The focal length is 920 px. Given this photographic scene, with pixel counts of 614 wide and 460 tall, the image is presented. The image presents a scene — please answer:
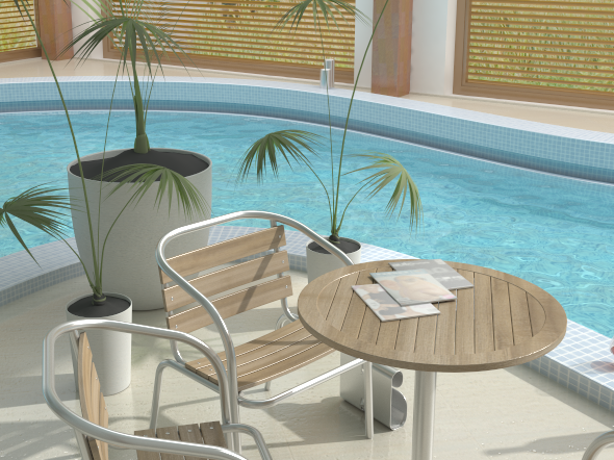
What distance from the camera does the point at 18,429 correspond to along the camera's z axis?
10.6ft

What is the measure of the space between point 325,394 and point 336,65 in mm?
13979

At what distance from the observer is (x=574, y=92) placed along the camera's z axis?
9030 mm

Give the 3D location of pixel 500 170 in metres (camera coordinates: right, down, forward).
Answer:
(1.59, -0.50, 7.70)

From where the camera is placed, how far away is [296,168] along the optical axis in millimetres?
7716

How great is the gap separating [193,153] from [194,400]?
1.39 m

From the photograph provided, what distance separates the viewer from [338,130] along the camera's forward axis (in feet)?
29.9

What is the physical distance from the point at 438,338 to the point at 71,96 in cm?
836

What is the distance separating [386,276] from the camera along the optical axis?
2.66 meters

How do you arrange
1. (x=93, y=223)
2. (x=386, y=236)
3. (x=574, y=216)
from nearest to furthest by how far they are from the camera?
(x=93, y=223), (x=386, y=236), (x=574, y=216)

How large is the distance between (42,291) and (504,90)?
615 cm

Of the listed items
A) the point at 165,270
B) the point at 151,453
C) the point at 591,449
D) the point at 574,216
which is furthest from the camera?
the point at 574,216

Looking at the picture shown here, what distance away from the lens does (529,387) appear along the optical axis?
359 centimetres

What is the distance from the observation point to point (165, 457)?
7.98 feet

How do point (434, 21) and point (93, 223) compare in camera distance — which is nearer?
point (93, 223)

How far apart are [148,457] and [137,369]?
1268mm

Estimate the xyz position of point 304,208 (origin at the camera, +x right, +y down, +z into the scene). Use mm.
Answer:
(-20, -155, 6623)

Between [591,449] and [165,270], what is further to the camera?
[165,270]

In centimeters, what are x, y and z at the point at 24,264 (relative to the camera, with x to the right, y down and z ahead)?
(-140, 17, 454)

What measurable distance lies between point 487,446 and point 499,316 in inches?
36.3

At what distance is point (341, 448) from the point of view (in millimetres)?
3161

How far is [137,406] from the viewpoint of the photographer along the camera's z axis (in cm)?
340
